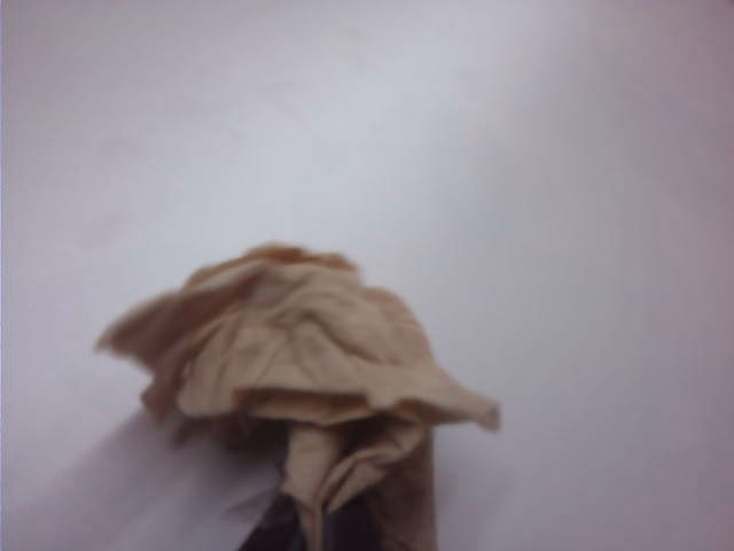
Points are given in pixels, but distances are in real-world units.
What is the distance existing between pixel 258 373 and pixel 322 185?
0.077 m

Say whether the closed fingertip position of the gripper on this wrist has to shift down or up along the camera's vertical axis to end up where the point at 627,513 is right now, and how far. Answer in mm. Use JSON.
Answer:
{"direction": "down", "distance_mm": 23}

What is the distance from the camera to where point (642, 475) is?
14.1cm

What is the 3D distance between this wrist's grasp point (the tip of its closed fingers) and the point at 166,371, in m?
0.037

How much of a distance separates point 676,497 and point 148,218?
0.515 ft

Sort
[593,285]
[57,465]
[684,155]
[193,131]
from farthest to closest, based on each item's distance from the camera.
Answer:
[684,155] > [593,285] > [193,131] > [57,465]

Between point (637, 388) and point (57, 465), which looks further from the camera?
point (637, 388)

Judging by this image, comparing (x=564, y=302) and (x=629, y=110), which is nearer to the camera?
(x=564, y=302)

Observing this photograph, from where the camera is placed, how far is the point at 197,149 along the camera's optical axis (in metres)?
0.146

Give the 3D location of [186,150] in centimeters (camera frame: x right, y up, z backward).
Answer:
(-5.3, 3.5, -14.5)

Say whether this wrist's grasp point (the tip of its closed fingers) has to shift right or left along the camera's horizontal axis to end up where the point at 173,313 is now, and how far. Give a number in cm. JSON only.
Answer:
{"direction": "left", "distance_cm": 2.8}

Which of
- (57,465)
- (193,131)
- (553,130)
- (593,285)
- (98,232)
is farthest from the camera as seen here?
(553,130)

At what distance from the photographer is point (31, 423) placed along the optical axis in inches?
4.00

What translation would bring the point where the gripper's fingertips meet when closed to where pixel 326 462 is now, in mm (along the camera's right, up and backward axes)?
(1, 7, 9)

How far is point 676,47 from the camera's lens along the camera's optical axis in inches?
11.07

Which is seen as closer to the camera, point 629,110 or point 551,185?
point 551,185

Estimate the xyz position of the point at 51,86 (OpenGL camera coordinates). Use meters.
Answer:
(-0.088, 0.051, -0.141)

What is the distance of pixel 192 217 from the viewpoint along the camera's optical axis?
0.135m

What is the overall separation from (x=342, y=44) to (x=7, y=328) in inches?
5.55

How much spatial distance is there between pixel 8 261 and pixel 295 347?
2.78 inches

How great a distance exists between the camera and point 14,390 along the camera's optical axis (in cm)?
10.3

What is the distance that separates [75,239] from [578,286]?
0.472ft

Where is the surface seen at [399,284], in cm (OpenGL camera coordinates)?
(0.6, -0.2, -14.6)

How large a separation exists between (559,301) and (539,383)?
0.100 ft

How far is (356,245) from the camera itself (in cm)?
14.8

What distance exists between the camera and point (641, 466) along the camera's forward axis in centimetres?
14.3

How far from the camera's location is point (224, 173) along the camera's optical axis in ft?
0.476
